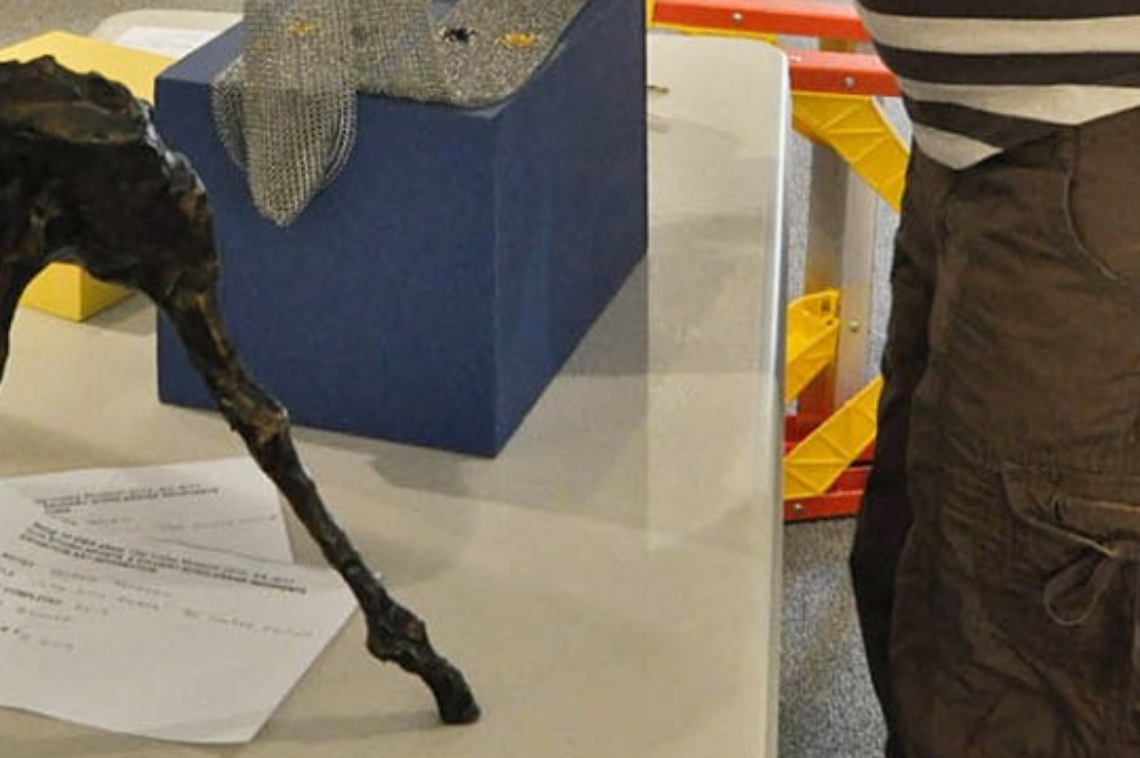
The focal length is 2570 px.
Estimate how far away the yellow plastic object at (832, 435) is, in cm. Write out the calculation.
Edge pixels: (878, 376), (785, 501)
Real span ~ 21.3 cm
Span in the image = sqrt((878 - 785)**2 + (501 - 376)**2) = 156 px
Depth = focal length * real span / span in the image = 2570 * 21.3 / 156 = 350.9 cm
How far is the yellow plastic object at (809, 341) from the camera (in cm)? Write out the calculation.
Edge pixels: (799, 296), (795, 405)
Real span ~ 15.4 cm
Span in the image = sqrt((799 - 795)**2 + (405 - 296)**2) = 109 px
Depth = focal length * real span / span in the image = 2570 * 15.4 / 109 = 363.1 cm
